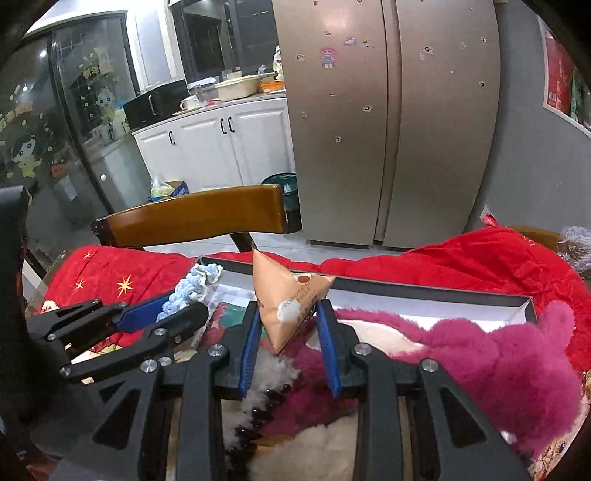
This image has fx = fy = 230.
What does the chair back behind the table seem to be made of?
It seems to be made of brown wood.
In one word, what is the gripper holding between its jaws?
Pouch
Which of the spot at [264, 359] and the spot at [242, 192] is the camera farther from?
the spot at [242, 192]
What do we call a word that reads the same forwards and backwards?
A palindrome
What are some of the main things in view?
Gripper, pouch, plush items, box, red cloth, chair, fridge, cabinets
